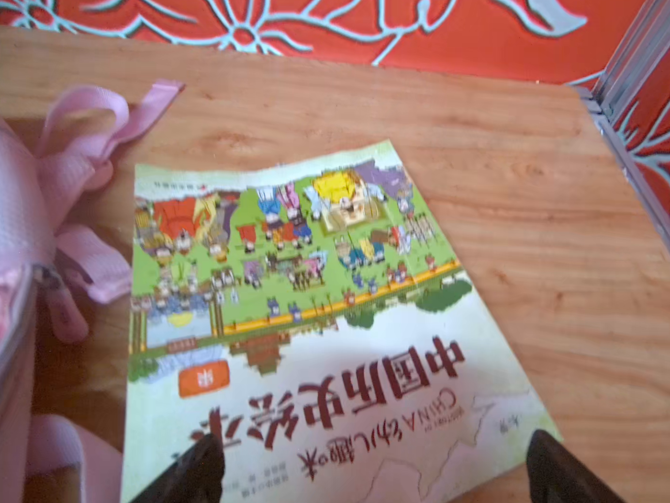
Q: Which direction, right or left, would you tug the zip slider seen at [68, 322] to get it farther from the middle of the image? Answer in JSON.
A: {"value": "left"}
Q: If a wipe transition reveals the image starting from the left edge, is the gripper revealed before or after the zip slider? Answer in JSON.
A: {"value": "after"}
